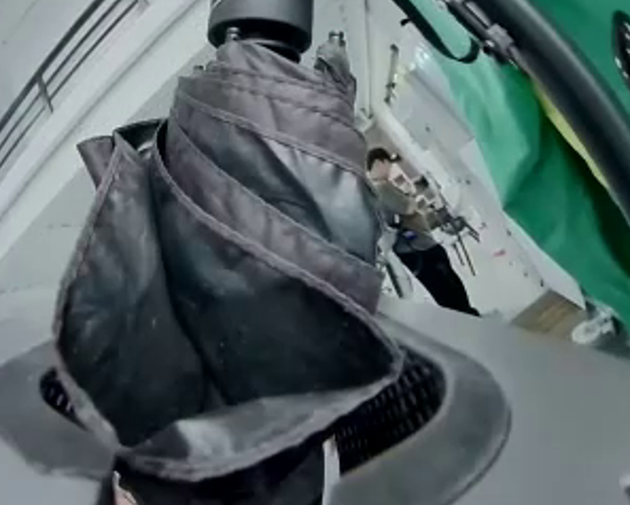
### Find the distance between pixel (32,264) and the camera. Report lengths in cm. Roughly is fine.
264 cm

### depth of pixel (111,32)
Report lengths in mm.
1723 mm

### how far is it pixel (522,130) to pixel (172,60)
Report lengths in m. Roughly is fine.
1.89 m

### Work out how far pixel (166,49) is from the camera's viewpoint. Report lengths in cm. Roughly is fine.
150 cm

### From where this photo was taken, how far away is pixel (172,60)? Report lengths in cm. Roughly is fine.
151 cm

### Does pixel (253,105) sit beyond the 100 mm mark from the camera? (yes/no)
no

